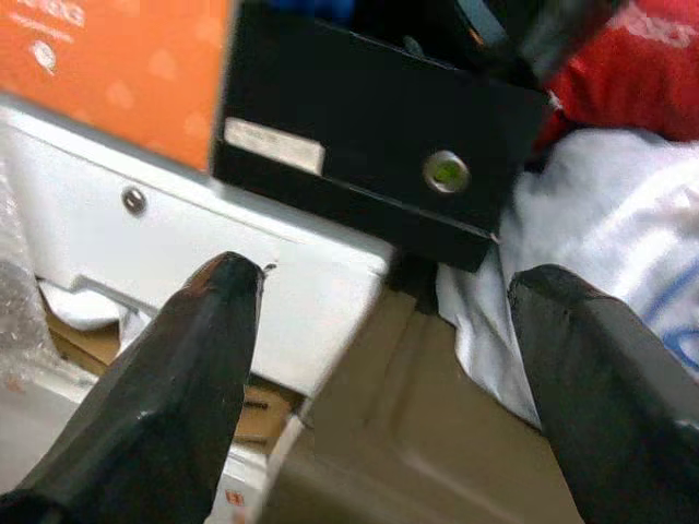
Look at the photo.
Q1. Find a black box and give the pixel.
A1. (359, 132)

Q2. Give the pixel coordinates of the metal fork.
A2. not in view

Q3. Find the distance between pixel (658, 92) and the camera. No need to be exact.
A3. 34 centimeters

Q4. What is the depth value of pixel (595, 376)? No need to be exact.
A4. 7 centimeters

